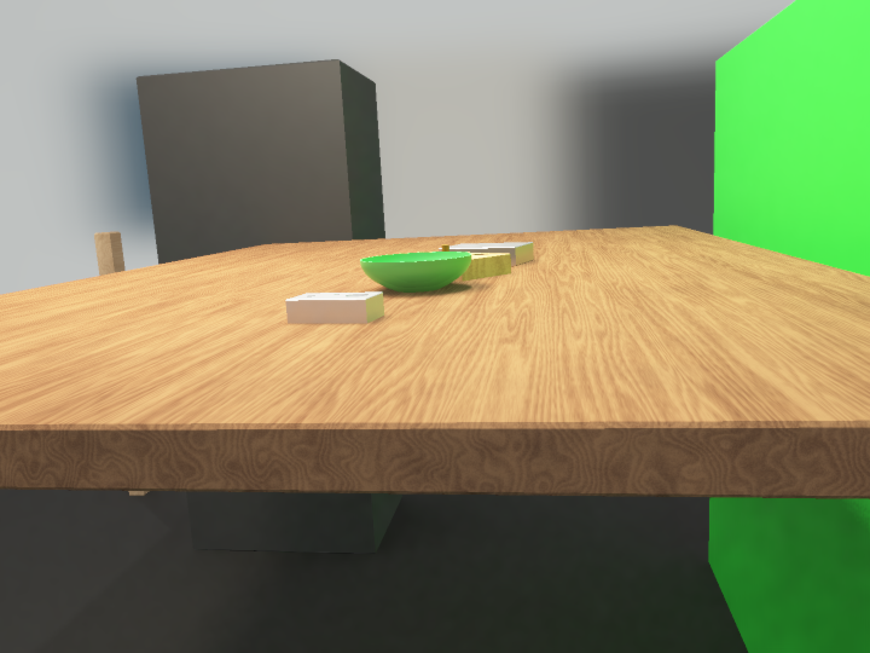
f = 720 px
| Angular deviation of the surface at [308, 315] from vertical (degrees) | 0 |
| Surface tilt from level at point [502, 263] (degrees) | 90 |
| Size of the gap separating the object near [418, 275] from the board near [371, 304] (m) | 0.096 |
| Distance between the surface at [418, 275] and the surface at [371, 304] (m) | 0.126 |
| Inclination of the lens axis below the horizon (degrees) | 10 |
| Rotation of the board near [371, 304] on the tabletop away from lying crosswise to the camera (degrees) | 17 |
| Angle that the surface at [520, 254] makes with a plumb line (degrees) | 0 |
